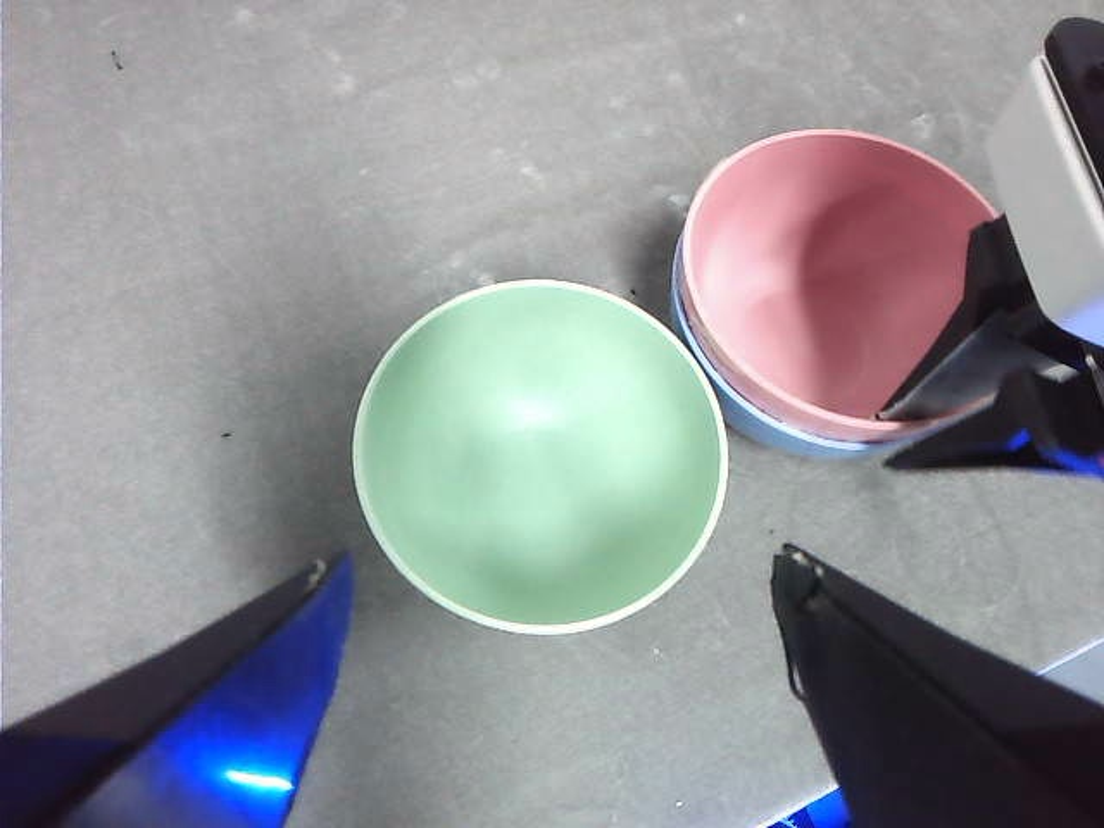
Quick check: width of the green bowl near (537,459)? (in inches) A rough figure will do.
6 in.
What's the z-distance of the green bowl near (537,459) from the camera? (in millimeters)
395 mm.
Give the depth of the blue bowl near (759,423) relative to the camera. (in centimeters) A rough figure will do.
34 cm.
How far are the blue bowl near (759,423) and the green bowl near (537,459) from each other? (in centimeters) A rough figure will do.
11 cm.
